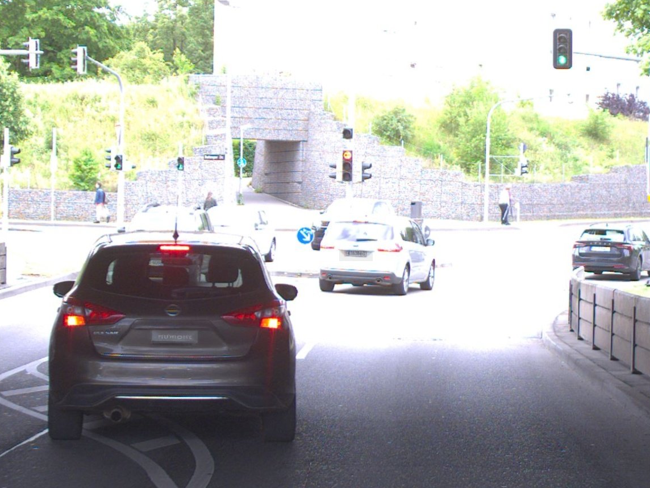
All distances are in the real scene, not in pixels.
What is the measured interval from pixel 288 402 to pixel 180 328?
87cm

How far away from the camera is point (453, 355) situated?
81.8 ft

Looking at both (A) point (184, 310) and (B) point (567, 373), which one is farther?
(B) point (567, 373)

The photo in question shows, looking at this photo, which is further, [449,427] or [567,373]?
[567,373]

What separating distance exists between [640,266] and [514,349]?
950 inches

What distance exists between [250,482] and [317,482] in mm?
418

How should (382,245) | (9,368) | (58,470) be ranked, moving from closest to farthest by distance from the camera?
(58,470) → (9,368) → (382,245)

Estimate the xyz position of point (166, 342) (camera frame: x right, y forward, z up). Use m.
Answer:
(-1.05, 12.87, -0.64)

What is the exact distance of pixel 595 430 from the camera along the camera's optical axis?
15588mm

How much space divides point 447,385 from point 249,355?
7.26 metres

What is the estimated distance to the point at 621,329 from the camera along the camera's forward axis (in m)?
23.2

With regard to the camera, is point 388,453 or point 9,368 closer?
point 388,453

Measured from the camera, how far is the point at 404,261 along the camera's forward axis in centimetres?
3980

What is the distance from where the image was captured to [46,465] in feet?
41.8

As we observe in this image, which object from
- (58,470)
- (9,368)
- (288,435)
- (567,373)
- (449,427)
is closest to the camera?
(58,470)

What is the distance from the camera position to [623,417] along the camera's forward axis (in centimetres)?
1679

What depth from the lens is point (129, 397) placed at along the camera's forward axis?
12.9 m

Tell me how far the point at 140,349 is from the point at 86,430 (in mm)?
779

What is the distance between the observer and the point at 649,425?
16105 millimetres

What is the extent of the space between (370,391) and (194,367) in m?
6.36

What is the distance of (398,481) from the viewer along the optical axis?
12.1 m

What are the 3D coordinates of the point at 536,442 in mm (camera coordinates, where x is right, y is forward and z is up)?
(1599, 14661, -1488)

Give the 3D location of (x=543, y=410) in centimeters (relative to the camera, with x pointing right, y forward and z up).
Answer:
(194, 1728, -147)
